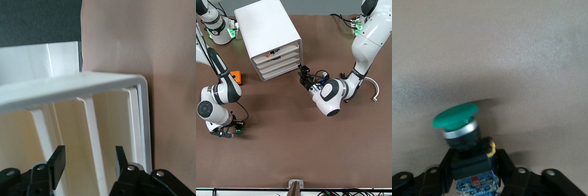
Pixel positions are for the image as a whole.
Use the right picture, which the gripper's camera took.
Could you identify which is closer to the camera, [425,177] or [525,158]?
[425,177]

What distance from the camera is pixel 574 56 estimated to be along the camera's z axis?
0.135 meters

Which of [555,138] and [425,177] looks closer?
[425,177]

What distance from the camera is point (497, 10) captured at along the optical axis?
0.435 feet

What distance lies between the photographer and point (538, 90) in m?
0.141

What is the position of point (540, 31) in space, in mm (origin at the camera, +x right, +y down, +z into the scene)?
(43, -56, 133)

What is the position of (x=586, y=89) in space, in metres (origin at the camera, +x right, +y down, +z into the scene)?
(0.084, -0.008, 0.139)

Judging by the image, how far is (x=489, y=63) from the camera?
140mm

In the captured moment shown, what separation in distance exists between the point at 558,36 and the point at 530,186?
0.389ft

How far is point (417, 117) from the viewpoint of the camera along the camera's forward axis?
0.152 metres

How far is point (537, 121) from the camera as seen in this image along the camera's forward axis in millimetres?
146

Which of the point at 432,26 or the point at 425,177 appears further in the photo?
the point at 432,26

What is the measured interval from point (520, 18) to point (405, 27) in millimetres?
102

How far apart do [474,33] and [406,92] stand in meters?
0.084

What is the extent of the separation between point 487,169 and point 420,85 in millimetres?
96

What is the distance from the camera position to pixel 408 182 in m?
0.103

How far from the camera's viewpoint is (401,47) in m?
0.142
